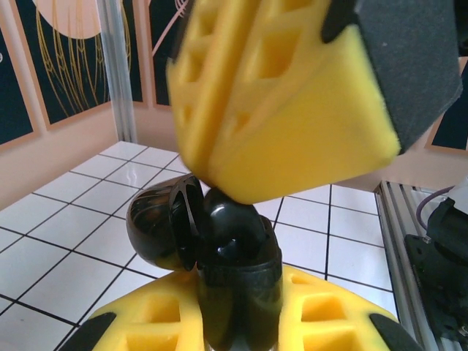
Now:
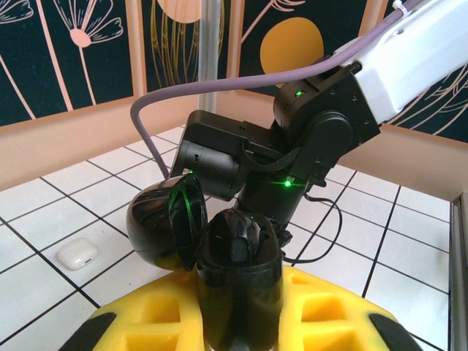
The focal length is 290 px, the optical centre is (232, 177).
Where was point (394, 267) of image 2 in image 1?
[341, 274]
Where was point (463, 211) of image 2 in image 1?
[385, 198]
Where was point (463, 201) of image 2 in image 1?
[383, 188]
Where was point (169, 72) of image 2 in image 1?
[74, 97]
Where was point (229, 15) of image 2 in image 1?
[134, 26]
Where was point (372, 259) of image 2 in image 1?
[323, 272]
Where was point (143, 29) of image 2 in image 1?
[31, 52]
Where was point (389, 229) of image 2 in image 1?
[330, 235]
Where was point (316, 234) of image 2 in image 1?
hidden
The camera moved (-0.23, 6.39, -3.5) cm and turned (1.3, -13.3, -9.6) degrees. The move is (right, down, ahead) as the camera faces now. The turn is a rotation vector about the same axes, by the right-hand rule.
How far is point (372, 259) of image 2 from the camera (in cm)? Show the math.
Match in image 1: (323, 272)
Lens distortion: small
Corrected for the turn = (323, 272) rotated by (-1.3, 13.3, 9.6) degrees = (385, 311)
Parallax in y = 311 - 259 = 52 px
Pixels from centre = 311 - 177 = 134 px
Depth = (focal length * move down - pixels from centre * move ahead) / parallax = (290 * 6.39 - 134 * (-3.5)) / 52 = (1853.1 - (-469)) / 52 = 2322.1 / 52 = 44.7 cm
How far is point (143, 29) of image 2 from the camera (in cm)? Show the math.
Match in image 1: (31, 52)
Lens distortion: small
Corrected for the turn = (31, 52) rotated by (-1.3, 13.3, 9.6) degrees = (139, 50)
Parallax in y = 50 - 29 = 21 px
Pixels from centre = 50 - 177 = -127 px
Depth = (focal length * move down - pixels from centre * move ahead) / parallax = (290 * 6.39 - (-127) * (-3.5)) / 21 = (1853.1 - 444.5) / 21 = 1408.6 / 21 = 67.1 cm
